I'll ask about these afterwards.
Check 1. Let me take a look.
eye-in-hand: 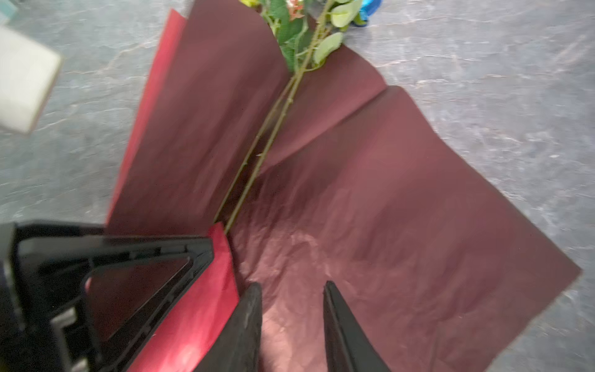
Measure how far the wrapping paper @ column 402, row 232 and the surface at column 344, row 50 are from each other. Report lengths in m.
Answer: roughly 0.241 m
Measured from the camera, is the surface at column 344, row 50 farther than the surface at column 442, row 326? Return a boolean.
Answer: true
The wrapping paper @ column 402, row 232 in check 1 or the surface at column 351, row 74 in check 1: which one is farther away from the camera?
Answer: the surface at column 351, row 74 in check 1
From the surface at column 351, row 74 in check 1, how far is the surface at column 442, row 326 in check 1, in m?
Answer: roughly 0.281 m
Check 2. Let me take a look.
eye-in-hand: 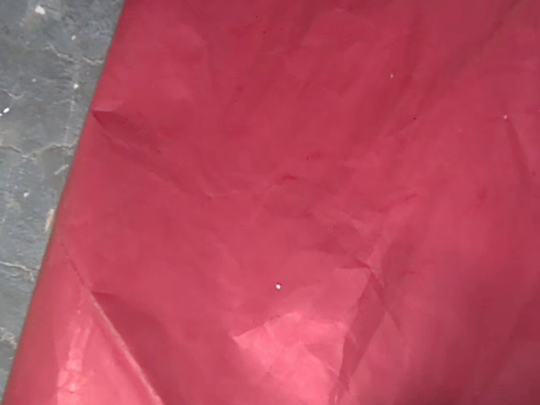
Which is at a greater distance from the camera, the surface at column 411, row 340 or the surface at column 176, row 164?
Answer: the surface at column 176, row 164
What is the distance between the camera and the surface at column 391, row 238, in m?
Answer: roughly 0.119 m
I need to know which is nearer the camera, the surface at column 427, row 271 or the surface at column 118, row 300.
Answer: the surface at column 427, row 271
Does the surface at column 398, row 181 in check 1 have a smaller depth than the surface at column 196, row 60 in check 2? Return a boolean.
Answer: false
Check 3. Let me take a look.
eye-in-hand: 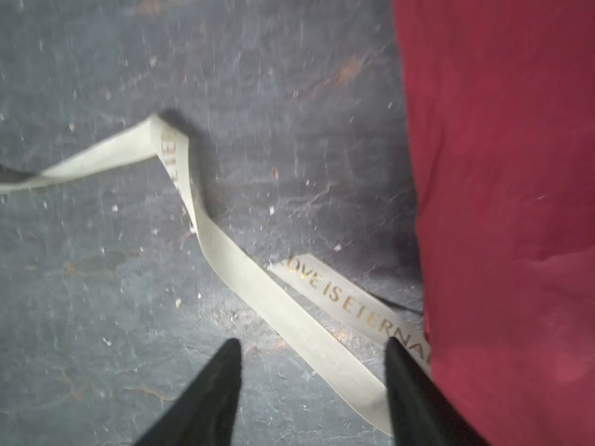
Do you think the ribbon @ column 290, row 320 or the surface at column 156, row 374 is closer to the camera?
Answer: the ribbon @ column 290, row 320
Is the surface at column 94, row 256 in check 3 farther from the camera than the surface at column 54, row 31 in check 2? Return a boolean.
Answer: true
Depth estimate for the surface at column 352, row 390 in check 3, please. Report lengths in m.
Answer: roughly 0.176 m
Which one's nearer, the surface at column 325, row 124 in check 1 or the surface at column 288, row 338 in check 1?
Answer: the surface at column 288, row 338 in check 1
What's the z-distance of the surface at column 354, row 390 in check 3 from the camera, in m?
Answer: roughly 0.175 m
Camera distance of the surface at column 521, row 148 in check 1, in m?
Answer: roughly 0.236 m
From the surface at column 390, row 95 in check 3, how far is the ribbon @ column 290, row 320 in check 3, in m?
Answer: roughly 0.162 m
